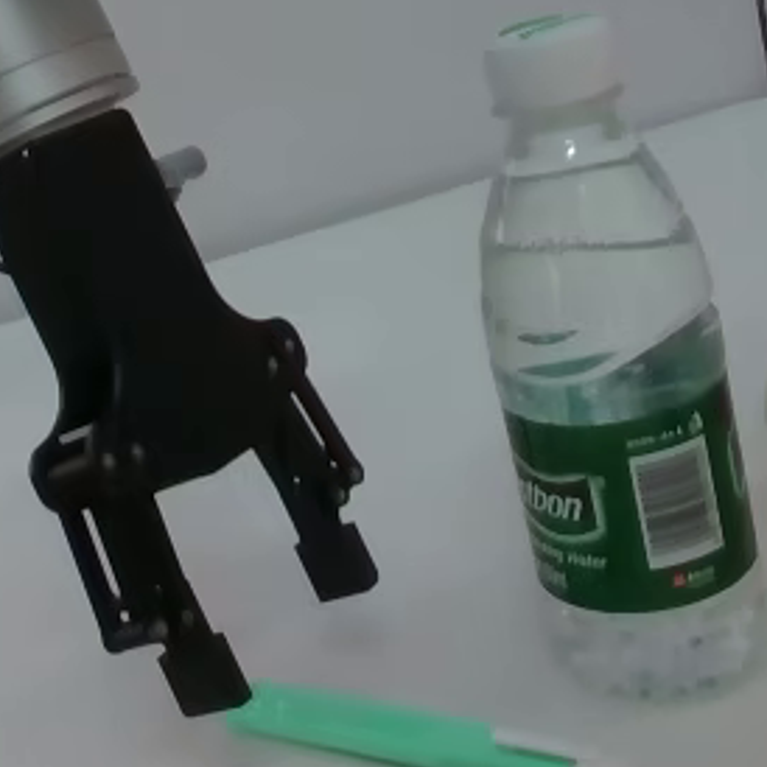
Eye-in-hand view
**Can you estimate how wide the bottle actually is? In mm, please.**
about 57 millimetres

**What is the longest measurement of the bottle? In mm, please.**
about 179 millimetres

**What depth does the camera see the bottle at? In mm, please.**
about 420 millimetres

